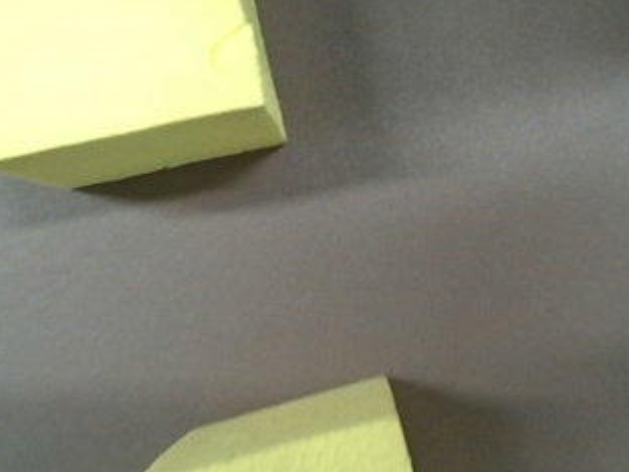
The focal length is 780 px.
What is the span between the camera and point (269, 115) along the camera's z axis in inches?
7.03

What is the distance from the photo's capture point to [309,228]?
0.727ft

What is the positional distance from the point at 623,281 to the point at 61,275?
15.9cm

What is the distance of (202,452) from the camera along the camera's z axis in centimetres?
18.2

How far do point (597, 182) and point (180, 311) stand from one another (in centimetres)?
12.4

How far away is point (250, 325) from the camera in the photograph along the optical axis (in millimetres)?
222

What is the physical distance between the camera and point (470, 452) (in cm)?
21.7

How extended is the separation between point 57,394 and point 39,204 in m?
0.054

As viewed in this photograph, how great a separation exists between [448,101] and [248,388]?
0.099 meters

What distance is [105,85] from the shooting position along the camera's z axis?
0.166m

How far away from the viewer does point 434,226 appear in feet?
0.720

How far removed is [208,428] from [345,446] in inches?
2.71

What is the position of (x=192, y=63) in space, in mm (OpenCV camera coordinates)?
(-25, -36, 165)

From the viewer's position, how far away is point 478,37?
22.1 centimetres

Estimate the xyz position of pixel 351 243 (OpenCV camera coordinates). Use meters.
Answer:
(0.011, 0.002, 0.221)

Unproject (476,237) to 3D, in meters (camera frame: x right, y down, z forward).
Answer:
(0.046, 0.000, 0.219)

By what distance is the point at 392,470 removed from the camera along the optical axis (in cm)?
15.7

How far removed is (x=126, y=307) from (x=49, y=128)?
72mm
